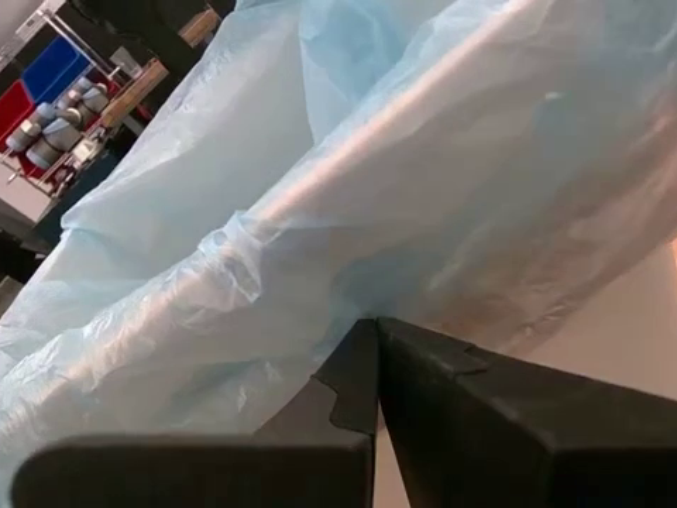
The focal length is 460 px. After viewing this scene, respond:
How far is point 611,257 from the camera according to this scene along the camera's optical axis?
0.399 ft

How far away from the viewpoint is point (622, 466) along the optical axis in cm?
3.5

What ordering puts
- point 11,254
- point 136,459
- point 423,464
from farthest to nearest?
point 11,254 > point 423,464 > point 136,459

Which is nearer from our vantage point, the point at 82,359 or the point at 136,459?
the point at 136,459

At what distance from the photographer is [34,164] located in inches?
90.42

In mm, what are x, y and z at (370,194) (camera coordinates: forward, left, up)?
(93, -6, 12)

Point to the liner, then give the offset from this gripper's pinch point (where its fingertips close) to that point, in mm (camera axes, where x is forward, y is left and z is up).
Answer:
(343,213), offset (-16, 8, 27)

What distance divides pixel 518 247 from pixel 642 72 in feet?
0.148

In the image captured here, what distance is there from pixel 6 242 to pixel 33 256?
37 millimetres

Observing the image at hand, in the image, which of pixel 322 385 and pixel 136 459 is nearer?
pixel 136 459

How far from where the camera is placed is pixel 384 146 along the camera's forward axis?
0.291 ft

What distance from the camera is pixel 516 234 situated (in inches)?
4.32

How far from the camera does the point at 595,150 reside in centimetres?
10.4

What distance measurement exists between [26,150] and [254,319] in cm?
271.3

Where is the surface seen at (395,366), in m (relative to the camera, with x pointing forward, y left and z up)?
(0.079, -0.010, -0.019)

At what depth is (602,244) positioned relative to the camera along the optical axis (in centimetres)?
11.9

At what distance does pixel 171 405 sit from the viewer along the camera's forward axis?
0.353 ft

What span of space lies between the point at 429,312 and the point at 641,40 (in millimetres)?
74
